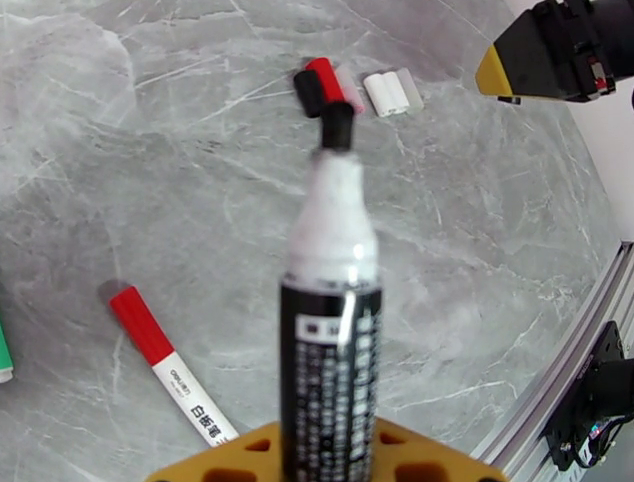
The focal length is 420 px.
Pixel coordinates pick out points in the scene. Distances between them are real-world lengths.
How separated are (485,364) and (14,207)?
0.337 m

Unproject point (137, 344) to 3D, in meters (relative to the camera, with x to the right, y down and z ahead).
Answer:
(-0.087, 0.050, 0.186)

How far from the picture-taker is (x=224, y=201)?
23.5cm

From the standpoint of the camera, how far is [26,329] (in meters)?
0.168

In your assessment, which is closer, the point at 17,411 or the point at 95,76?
the point at 17,411

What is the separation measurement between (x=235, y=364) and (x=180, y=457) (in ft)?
0.201

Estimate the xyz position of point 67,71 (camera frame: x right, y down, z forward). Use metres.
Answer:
(-0.153, -0.101, 0.204)

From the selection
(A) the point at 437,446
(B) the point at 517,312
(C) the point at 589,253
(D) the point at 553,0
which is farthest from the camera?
(C) the point at 589,253

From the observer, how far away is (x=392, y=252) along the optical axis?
28.1 centimetres

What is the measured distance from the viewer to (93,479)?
0.539 ft

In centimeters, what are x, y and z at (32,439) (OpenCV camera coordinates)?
(-14.5, 10.2, 15.5)

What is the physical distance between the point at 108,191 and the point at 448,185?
24.8cm

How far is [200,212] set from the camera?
0.745 feet

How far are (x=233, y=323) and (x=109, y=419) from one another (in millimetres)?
87

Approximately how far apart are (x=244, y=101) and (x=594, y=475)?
0.540m

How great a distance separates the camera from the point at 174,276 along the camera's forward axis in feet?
0.698

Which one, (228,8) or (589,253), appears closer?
(228,8)

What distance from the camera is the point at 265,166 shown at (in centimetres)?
25.2

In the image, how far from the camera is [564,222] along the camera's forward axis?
0.406 metres

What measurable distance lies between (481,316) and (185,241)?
226mm

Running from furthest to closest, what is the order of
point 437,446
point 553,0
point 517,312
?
point 517,312 > point 553,0 > point 437,446

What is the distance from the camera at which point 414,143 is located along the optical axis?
0.316 meters

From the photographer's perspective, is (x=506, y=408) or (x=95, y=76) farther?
(x=506, y=408)
